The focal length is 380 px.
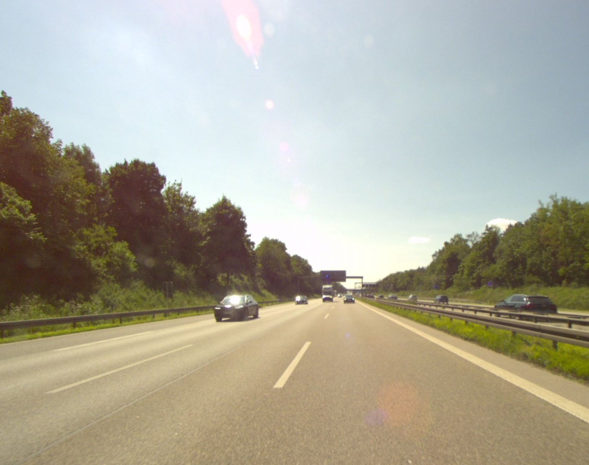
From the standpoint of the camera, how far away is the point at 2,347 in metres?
14.7

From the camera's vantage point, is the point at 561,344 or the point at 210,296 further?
the point at 210,296

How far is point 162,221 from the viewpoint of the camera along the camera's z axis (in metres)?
51.8

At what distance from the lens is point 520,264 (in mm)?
65416

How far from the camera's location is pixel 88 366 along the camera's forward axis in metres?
9.60

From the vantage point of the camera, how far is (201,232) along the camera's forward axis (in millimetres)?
60278

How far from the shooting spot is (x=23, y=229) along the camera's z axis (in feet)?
81.9

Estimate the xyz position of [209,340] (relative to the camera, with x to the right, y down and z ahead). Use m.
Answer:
(-3.14, 4.10, 14.22)

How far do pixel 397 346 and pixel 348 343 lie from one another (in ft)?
5.81

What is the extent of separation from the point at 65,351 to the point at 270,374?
340 inches

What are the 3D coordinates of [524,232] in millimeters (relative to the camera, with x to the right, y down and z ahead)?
(41766, 24, 65247)

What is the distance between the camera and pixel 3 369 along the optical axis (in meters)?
9.87

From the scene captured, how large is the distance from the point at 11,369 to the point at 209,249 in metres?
49.8

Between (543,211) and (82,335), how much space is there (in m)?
57.6

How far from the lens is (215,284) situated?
57.9 metres

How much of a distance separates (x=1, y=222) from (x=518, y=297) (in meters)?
59.7

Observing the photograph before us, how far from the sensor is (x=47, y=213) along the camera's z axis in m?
30.2

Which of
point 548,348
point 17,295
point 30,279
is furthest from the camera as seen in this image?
point 30,279

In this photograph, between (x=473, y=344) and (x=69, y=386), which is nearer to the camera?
(x=69, y=386)

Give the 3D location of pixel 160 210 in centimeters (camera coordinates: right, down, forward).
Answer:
(-1621, -230, 5043)

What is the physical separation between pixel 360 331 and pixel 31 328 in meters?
13.9

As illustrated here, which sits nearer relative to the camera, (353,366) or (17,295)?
(353,366)

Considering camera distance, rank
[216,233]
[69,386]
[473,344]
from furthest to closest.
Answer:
[216,233] → [473,344] → [69,386]
